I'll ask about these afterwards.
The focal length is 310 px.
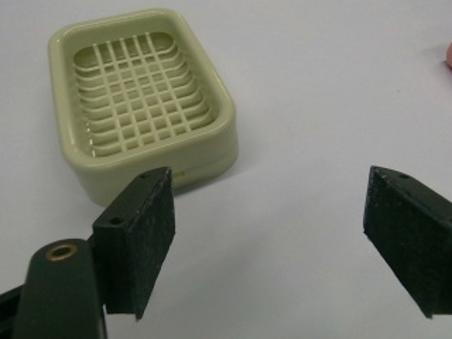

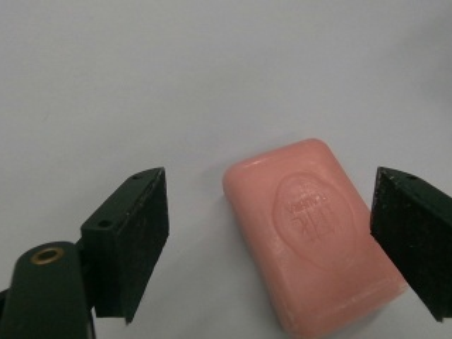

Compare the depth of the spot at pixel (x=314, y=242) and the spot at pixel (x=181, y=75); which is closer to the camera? The spot at pixel (x=314, y=242).
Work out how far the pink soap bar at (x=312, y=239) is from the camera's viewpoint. About 119 mm.
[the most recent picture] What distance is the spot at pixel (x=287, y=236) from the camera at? About 119 mm.
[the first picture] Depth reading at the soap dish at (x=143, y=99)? About 181 mm.
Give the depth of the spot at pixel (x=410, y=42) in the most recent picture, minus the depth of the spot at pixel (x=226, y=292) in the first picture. 78 mm.
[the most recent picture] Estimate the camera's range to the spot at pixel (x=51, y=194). About 159 mm.
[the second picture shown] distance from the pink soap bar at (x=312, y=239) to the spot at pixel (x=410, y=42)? About 183 mm.
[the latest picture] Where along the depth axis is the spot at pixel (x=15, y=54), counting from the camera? About 206 mm.
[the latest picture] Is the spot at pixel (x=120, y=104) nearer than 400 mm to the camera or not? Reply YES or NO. YES.
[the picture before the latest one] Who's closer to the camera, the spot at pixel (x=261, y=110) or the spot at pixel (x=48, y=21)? The spot at pixel (x=261, y=110).
